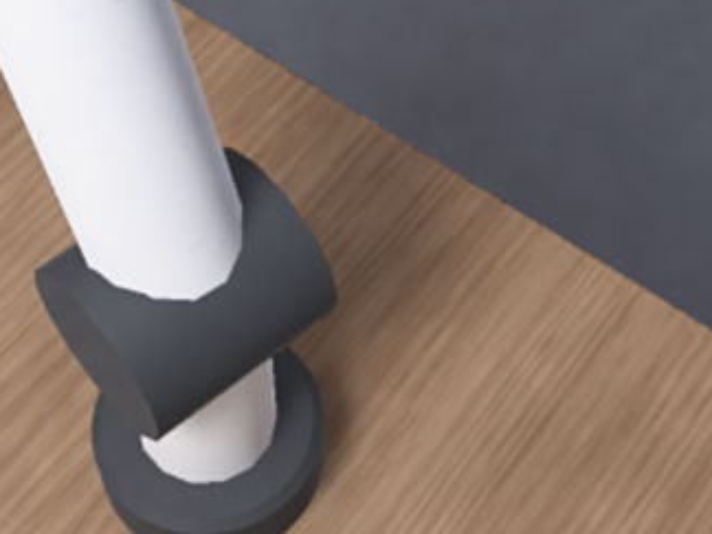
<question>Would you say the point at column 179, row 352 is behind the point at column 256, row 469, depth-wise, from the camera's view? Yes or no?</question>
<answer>No.</answer>
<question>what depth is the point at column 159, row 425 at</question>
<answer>0.52 meters.</answer>
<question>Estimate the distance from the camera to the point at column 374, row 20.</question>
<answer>1.57 meters.</answer>
